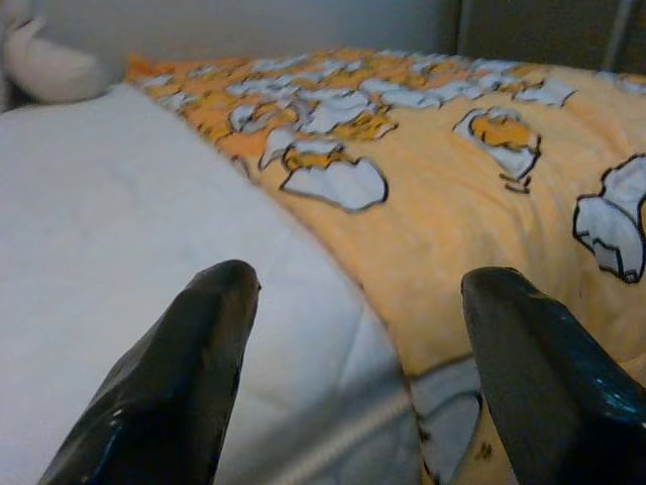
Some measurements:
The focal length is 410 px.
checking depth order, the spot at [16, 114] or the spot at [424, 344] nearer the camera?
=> The spot at [424, 344] is nearer.
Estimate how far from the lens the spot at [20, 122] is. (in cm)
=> Maybe 88.6 centimeters.
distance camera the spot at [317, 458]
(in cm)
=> Around 33.7 centimeters.
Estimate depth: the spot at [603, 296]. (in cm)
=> That's 46.6 centimeters.
